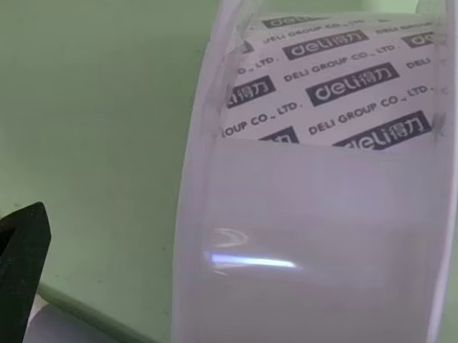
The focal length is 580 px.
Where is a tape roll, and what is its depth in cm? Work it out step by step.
Position in the image: (318, 194)
Edges: (177, 218), (449, 252)
Size in pixels = √((449 - 177)² + (252 - 218)²) = 274 px
True size ≈ 3.6 cm
Depth = focal length × true size / size in pixels = 580 × 3.6 / 274 = 7.6 cm
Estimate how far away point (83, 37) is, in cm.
17.4
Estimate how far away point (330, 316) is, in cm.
7.7
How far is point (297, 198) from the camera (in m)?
0.075
